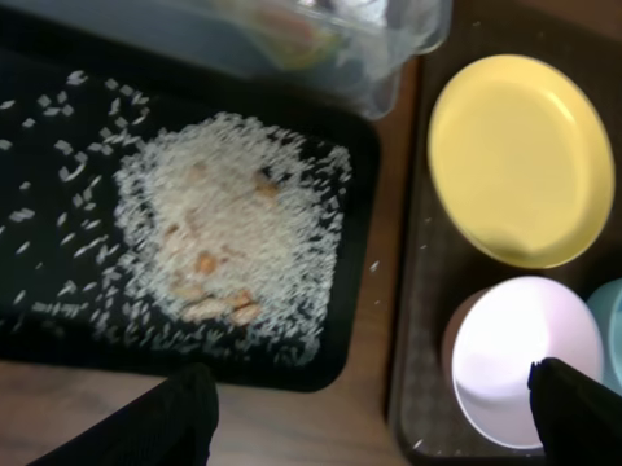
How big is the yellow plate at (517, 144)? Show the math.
Real span: about 18.3 cm
Edges: (521, 56), (521, 266)
Apparent span = 266 - 56 = 210 px
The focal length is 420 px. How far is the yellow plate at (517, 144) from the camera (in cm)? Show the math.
Depth = focal length * real span / apparent span = 420 * 18.3 / 210 = 36.6 cm
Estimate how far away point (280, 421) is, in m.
0.286
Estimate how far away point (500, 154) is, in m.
0.367
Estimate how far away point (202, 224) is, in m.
0.281
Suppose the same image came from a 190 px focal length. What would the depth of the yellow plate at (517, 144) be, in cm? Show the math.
Depth = focal length * real span / apparent span = 190 * 18.3 / 210 = 16.6 cm
